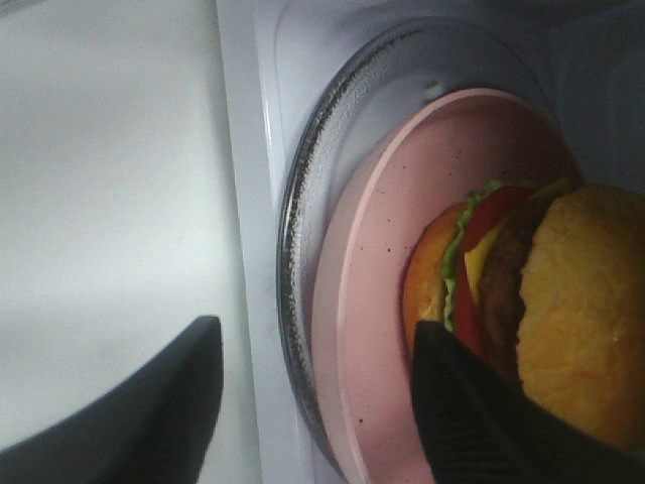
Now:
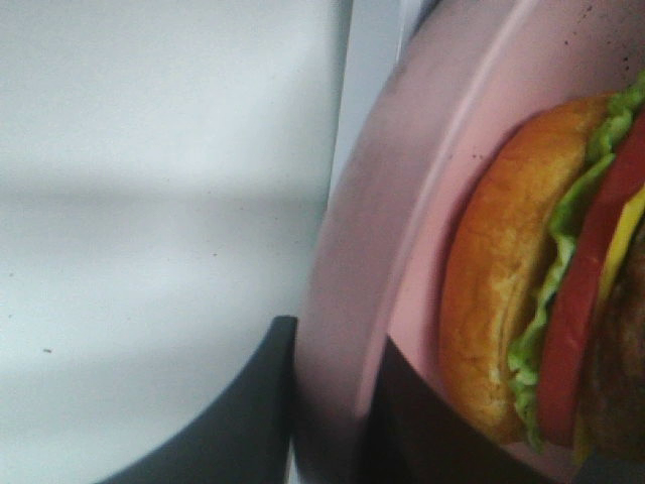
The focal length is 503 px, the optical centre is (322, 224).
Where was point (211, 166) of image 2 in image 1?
[158, 331]
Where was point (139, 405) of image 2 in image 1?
out of view
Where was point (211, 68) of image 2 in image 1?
[143, 252]
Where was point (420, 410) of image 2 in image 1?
on the gripper
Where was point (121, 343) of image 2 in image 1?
out of view
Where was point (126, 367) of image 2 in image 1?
out of view
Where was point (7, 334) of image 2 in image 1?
out of view
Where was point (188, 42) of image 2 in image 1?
[121, 238]
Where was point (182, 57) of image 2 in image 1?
[118, 251]
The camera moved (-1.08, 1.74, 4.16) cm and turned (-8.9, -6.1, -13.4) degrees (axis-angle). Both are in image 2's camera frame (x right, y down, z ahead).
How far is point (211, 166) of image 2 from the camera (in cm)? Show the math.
Match in image 1: (158, 331)
Lens distortion: small
Corrected for the turn = (158, 331) rotated by (8.9, 6.1, 13.4) degrees = (207, 217)
Shift in y = 217 − 166 = 51 px
Pixels from centre = 217 − 224 = -7 px
Depth = (focal length × move down − pixels from centre × move ahead) / shift = (503 × 1.74 − (-7) × 4.16) / 51 = (875.22 − (-29.12)) / 51 = 904.34 / 51 = 17.7 cm
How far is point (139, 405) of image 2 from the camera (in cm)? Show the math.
Match in image 1: out of view, so can't triangulate
Depth by eye ≈ 19.1 cm
